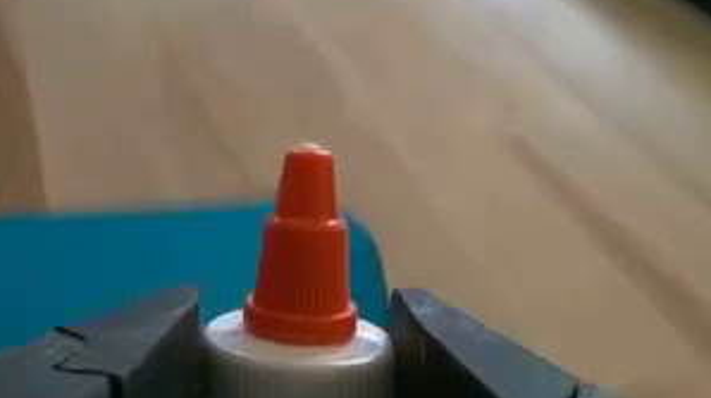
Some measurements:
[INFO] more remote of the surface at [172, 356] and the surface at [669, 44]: The surface at [669, 44].
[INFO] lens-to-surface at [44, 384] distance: 6 cm.
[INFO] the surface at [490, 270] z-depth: 27 cm.
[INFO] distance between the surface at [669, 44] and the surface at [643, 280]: 16 cm.
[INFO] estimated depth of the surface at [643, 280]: 27 cm.
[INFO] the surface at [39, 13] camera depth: 39 cm.
